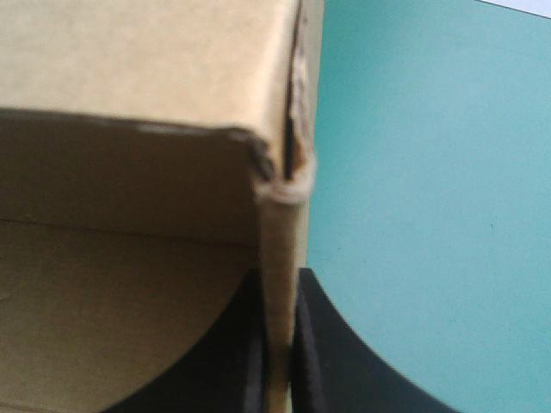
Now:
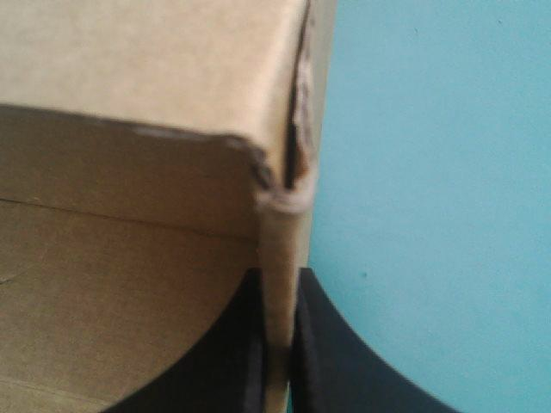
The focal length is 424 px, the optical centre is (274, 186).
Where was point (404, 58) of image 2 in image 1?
[470, 248]
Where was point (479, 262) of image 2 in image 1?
out of view
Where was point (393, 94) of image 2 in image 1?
[459, 288]
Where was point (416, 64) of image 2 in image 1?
[485, 258]
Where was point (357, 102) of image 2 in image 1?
[414, 292]
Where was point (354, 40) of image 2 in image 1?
[411, 219]
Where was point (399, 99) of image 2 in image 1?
[466, 296]
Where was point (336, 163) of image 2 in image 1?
hidden
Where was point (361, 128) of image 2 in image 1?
[419, 326]
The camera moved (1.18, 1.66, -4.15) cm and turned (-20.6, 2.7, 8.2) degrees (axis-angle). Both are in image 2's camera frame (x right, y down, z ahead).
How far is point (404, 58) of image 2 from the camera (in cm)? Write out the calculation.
In image 1: (470, 248)
Lens distortion: small
Corrected for the turn = (470, 248) rotated by (20.6, -2.7, -8.2) degrees = (446, 67)
Shift in x = 446 − 404 = 42 px
Pixels from centre = 446 − 274 = 172 px
Depth = (focal length × move right − pixels from centre × move ahead) / shift = (424 × 1.18 − 172 × (-4.15)) / 42 = (500.32 − (-713.8)) / 42 = 1214.12 / 42 = 28.9 cm
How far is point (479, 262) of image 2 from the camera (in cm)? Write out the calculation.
In image 1: out of view, so can't triangulate
Depth ≈ 26.1 cm
